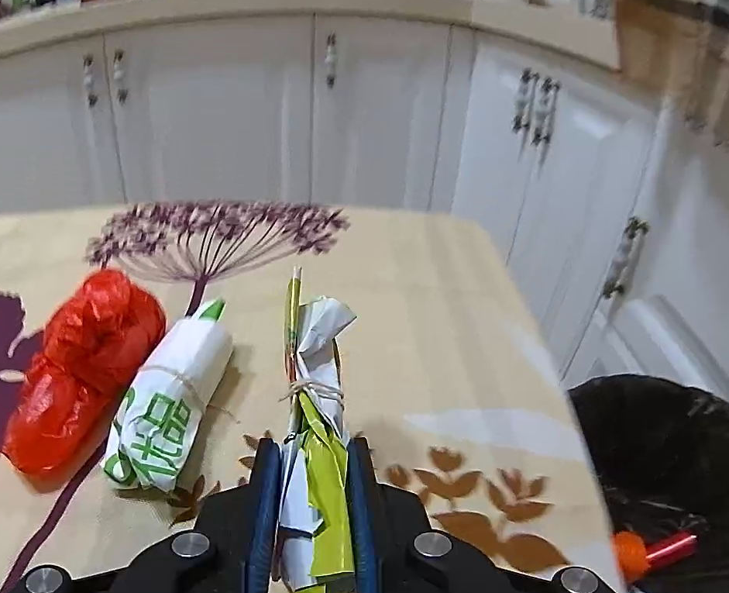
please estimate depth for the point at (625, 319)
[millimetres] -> 568 millimetres from the camera.
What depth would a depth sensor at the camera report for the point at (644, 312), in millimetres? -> I'd say 531 millimetres.
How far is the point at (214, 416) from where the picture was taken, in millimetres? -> Estimated at 179 millimetres.
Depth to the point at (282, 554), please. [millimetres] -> 90 millimetres, roughly.
